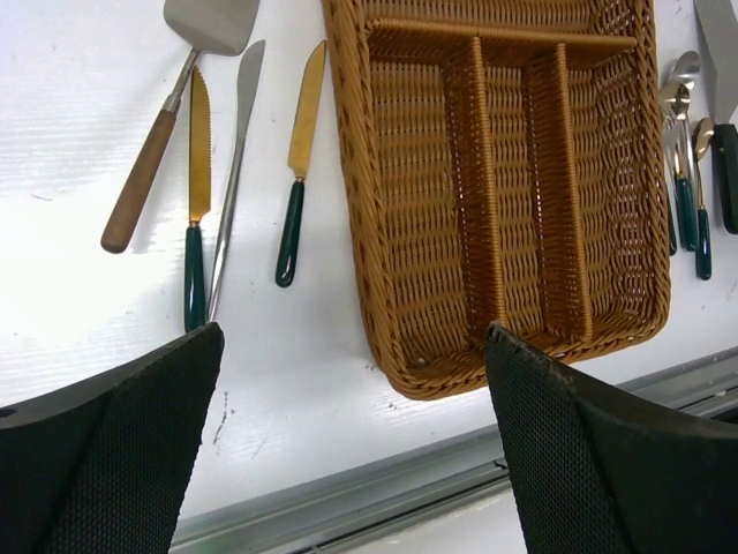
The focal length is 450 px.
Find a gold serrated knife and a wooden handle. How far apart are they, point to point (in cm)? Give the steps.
Gold serrated knife: at (301, 147), depth ≈ 35.1 cm
Wooden handle: at (129, 207), depth ≈ 26.2 cm
Gap across the image ≈ 10.6 cm
Depth gap = 35.1 - 26.2 = 8.9 cm
Distance = sqrt(gap across the image^2 + depth gap^2) = sqrt(10.6^2 + 8.9^2) = 13.8 cm
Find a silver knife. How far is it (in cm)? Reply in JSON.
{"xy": [249, 69], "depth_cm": 33.6}
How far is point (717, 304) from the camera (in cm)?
54.2
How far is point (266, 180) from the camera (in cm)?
34.5
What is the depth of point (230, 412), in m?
0.342
